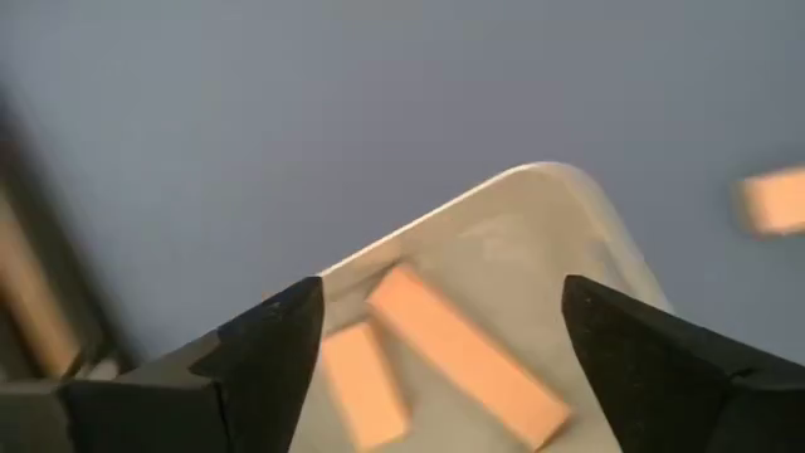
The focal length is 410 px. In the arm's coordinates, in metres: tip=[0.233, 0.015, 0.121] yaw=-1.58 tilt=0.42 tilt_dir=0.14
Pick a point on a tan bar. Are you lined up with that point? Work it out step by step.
Tan bar: at (411, 308)
Going straight down, the gripper lands at: (439, 277)
Gap right in the picture ~ -0.015 m
Gap up in the picture ~ -0.015 m
Picture right, in the arm's axes = (cos(yaw), sin(yaw)) = (cos(-1.58), sin(-1.58)) = (-0.009, -1.000)
Picture up, in the arm's axes = (-sin(yaw), cos(yaw)) = (1.000, -0.009)
Move = gap right * picture right + gap up * picture up = -0.015 * (-0.009, -1.000) + (-0.015) * (1.000, -0.009) = (-0.015, 0.015) m
Goal = tip + move = (0.233, 0.015) + (-0.015, 0.015) = (0.218, 0.030) m
Distance to move = sqrt((-0.015)**2 + 0.015**2) = 0.021 m
Lined up (within 0.02 m)? 0.021 >= 0.02, so no
